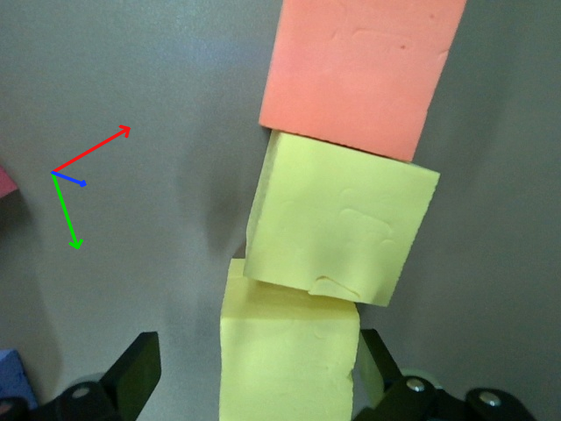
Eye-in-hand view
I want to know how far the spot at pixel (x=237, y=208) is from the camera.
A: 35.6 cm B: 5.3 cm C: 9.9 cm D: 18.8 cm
D
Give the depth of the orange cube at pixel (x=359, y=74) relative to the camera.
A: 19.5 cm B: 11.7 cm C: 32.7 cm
B
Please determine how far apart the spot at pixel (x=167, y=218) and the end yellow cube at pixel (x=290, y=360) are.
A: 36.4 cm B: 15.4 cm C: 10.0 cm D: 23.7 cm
C
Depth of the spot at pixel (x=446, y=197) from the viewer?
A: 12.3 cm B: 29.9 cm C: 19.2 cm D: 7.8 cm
C
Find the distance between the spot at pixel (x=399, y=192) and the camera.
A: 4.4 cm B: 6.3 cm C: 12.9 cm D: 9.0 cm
C
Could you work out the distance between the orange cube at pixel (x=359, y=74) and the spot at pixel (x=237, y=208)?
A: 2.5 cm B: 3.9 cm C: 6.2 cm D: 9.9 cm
D
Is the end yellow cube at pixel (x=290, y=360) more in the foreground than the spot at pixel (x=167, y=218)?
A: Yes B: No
A
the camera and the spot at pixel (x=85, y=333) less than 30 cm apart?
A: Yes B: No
A
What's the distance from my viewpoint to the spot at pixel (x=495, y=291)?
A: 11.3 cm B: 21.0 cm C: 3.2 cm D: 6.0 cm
B
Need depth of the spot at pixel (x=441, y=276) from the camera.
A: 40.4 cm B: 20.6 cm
B
